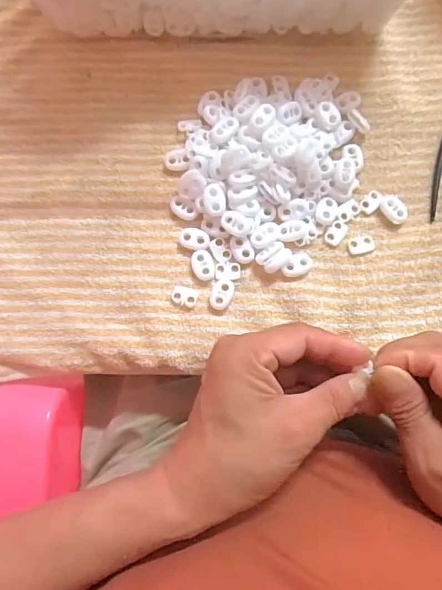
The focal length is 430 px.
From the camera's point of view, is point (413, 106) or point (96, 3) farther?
point (413, 106)

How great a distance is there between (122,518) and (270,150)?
0.248 metres

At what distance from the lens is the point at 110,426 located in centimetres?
35.1

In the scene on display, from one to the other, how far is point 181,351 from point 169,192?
11.9 cm

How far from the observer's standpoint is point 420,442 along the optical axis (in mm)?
243

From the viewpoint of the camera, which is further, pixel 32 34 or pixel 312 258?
pixel 32 34

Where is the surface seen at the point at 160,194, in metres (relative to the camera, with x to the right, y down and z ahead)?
(-0.045, -0.076, 0.327)

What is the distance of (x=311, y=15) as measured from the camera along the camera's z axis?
313mm

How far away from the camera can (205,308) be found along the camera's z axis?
31.1 cm

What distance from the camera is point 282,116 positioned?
31.5 centimetres

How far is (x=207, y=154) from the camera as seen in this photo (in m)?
0.316

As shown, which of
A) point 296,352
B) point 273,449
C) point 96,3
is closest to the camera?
point 273,449

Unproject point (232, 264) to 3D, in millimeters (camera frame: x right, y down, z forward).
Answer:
(9, -22, 317)

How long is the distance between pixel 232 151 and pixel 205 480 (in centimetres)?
21.4

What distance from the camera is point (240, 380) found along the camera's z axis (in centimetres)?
22.5

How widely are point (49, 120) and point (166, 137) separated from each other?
93 millimetres

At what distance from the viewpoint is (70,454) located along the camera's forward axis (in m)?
0.341

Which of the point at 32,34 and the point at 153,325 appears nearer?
the point at 153,325

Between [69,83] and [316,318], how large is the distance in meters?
0.264

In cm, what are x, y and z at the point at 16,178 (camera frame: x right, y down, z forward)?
(-15.4, -8.8, 32.8)

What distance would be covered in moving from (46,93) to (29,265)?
0.457 ft

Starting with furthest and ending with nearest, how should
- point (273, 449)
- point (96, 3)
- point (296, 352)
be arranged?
point (96, 3) → point (296, 352) → point (273, 449)

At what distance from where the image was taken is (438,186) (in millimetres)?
323
